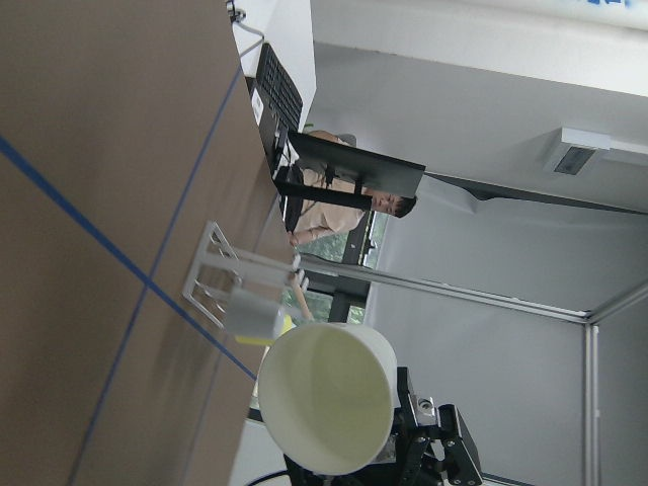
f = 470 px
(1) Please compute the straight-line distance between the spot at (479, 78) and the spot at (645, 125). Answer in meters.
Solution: 0.86
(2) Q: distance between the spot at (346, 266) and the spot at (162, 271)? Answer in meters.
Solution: 0.84
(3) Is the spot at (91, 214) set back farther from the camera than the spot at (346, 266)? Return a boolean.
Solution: false
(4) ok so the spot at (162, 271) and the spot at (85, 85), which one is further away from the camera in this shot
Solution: spot at (162, 271)
